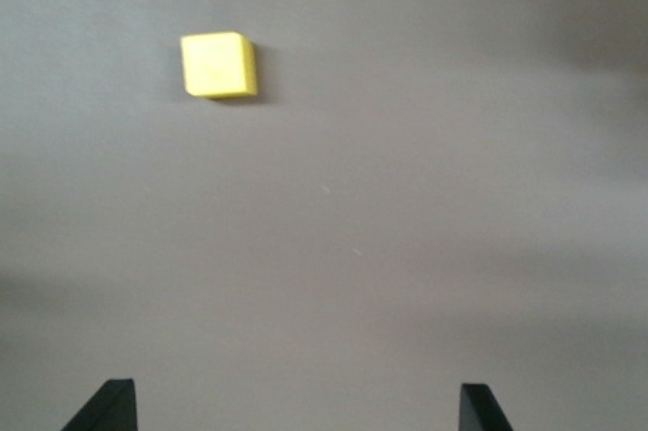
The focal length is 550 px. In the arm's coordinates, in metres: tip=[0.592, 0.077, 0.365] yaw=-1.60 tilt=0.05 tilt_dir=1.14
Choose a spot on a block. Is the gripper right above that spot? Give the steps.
Block: pixel (217, 60)
Where the gripper would land: (341, 221)
Gap right in the picture ≈ -0.100 m
Gap up in the picture ≈ 0.146 m
Picture right, in the arm's axes = (cos(yaw), sin(yaw)) = (cos(-1.60), sin(-1.60)) = (-0.029, -1.000)
Picture up, in the arm's axes = (-sin(yaw), cos(yaw)) = (1.000, -0.029)
Move = gap right · picture right + gap up · picture up = -0.100 · (-0.029, -1.000) + 0.146 · (1.000, -0.029) = (0.149, 0.096) m
Target = tip + move = (0.592, 0.077) + (0.149, 0.096) = (0.741, 0.173) m
Length of the move = √(0.149² + 0.096²) = 0.177 m
Lined up (within 0.02 m)? 0.177 ≥ 0.02, so no
